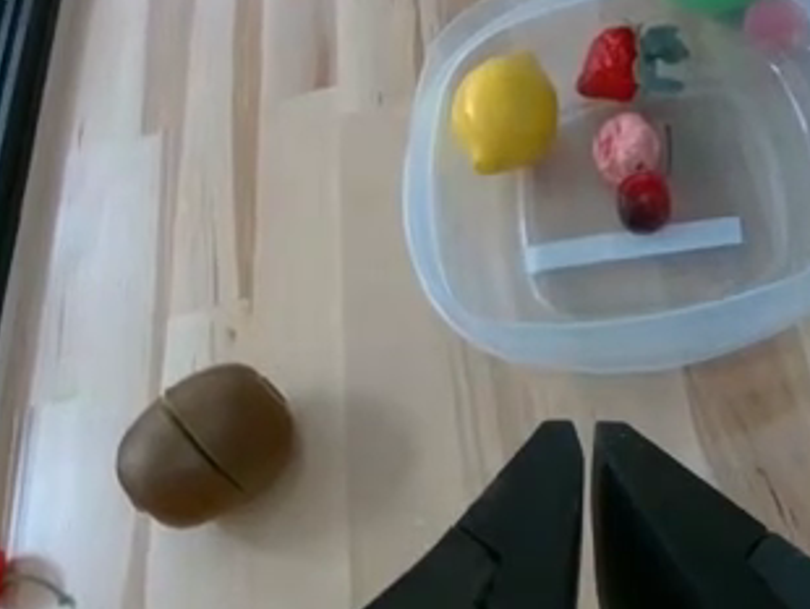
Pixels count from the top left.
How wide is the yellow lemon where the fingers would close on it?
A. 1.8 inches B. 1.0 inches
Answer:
A.
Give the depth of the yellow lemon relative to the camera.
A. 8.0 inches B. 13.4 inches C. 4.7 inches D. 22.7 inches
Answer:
B.
